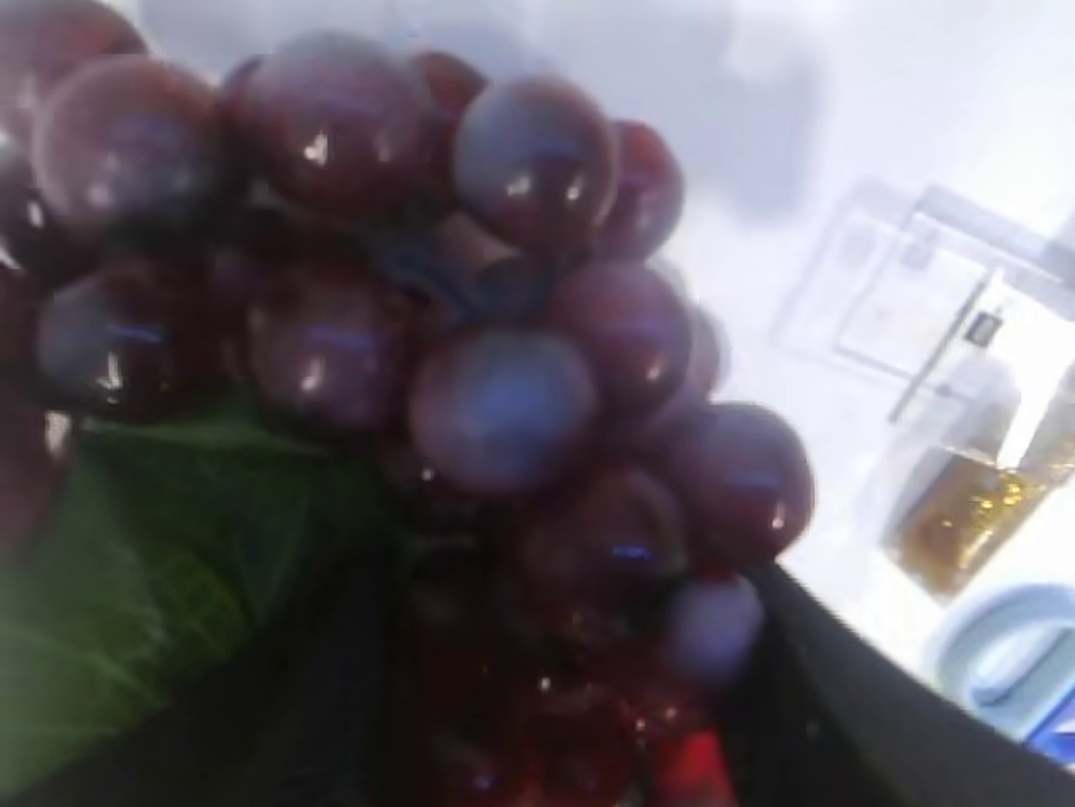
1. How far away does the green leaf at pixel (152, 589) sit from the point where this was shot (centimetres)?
9.2 centimetres
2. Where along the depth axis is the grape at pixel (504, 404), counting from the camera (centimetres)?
8.2 centimetres
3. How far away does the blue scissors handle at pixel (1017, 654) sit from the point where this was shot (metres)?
0.180 metres
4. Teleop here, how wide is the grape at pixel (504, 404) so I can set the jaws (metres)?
0.019 metres
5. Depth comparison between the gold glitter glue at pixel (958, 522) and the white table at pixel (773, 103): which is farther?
the gold glitter glue
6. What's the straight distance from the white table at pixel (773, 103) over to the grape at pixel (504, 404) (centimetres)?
6.8 centimetres
